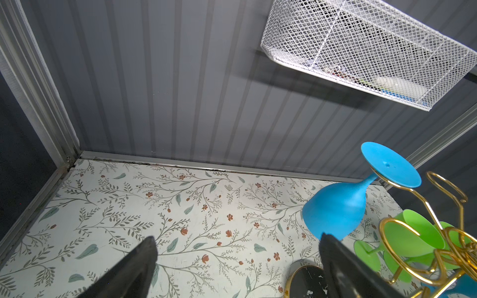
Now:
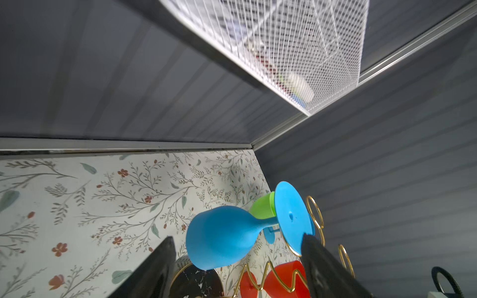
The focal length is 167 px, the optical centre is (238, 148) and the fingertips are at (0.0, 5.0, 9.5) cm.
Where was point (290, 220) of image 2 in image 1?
[387, 167]
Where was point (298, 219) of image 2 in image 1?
[397, 168]
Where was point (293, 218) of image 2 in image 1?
[390, 166]
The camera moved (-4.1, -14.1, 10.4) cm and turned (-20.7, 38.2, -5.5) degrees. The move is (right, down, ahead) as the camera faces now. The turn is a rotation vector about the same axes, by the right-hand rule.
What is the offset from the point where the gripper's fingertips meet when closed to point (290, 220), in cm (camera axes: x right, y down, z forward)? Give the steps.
Same point in image 1: (387, 167)
Lens distortion: small
Corrected for the turn = (387, 167) rotated by (20.7, -38.2, 5.5) degrees = (249, 113)
Shift in y = 113 − 220 = -107 px
Pixels from centre = 113 − 148 = -35 px
Depth = (focal length × move down − pixels from centre × move ahead) / shift = (167 × (-14.1) − (-35) × 10.4) / (-107) = (-2354.7 − (-364)) / (-107) = -1990.7 / (-107) = 18.6 cm
Right of the camera ≈ 5.8 cm
Down from the camera ≈ 7.5 cm
Offset = (right, down, depth) − fingertips = (5.8, 7.5, 18.6) − (0.0, 5.0, 9.5) = (5.8, 2.5, 9.1) cm
Between the fingers? no
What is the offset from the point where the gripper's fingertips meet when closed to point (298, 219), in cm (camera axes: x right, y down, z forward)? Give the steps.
Same point in image 1: (397, 168)
Lens distortion: small
Corrected for the turn = (397, 168) rotated by (20.7, -38.2, 5.5) degrees = (255, 114)
Shift in y = 114 − 219 = -105 px
Pixels from centre = 114 − 148 = -34 px
Depth = (focal length × move down − pixels from centre × move ahead) / shift = (167 × (-14.1) − (-34) × 10.4) / (-105) = (-2354.7 − (-353.6)) / (-105) = -2001.1 / (-105) = 19.1 cm
Right of the camera ≈ 6.8 cm
Down from the camera ≈ 7.5 cm
Offset = (right, down, depth) − fingertips = (6.8, 7.5, 19.1) − (0.0, 5.0, 9.5) = (6.8, 2.5, 9.6) cm
Between the fingers? no
